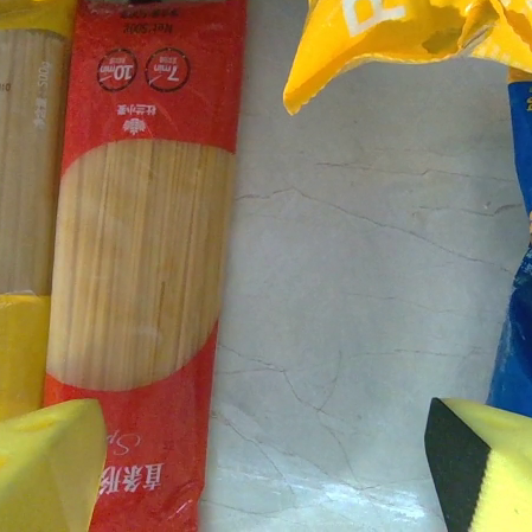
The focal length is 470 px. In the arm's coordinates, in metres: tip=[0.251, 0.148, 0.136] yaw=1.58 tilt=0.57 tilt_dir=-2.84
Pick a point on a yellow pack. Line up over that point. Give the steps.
Yellow pack: at (410, 13)
Going straight down, the gripper lands at: (315, 348)
Offset right in the image ≈ 0.034 m
Offset up in the image ≈ 0.095 m
Image right, in the arm's axes = (cos(yaw), sin(yaw)) = (cos(1.58), sin(1.58)) = (-0.009, 1.000)
Image up, in the arm's axes = (-sin(yaw), cos(yaw)) = (-1.000, -0.009)
Move = offset right × image right + offset up × image up = 0.034 × (-0.009, 1.000) + 0.095 × (-1.000, -0.009) = (-0.095, 0.033) m
Target = tip + move = (0.251, 0.148) + (-0.095, 0.033) = (0.156, 0.181) m
Distance to move = √((-0.095)² + 0.033²) = 0.101 m
Lined up to begin with (within 0.02 m)? 0.101 ≥ 0.02, so no
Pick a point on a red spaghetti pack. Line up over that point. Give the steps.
Red spaghetti pack: at (158, 66)
Going straight down, the gripper lands at: (315, 348)
Offset right in the image ≈ -0.065 m
Offset up in the image ≈ 0.128 m
Image right, in the arm's axes = (cos(yaw), sin(yaw)) = (cos(1.58), sin(1.58)) = (-0.009, 1.000)
Image up, in the arm's axes = (-sin(yaw), cos(yaw)) = (-1.000, -0.009)
Move = offset right × image right + offset up × image up = -0.065 × (-0.009, 1.000) + 0.128 × (-1.000, -0.009) = (-0.127, -0.066) m
Target = tip + move = (0.251, 0.148) + (-0.127, -0.066) = (0.124, 0.082) m
Distance to move = √((-0.127)² + (-0.066)²) = 0.143 m
Lined up to begin with (within 0.02 m)? 0.143 ≥ 0.02, so no
